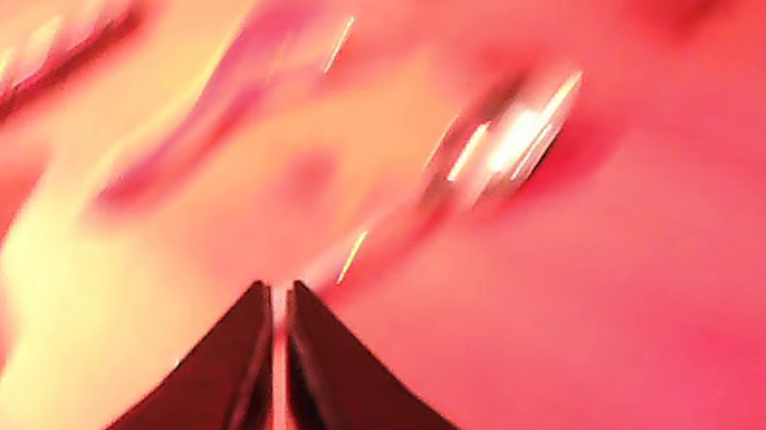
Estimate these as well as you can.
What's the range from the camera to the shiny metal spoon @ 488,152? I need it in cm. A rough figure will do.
35 centimeters

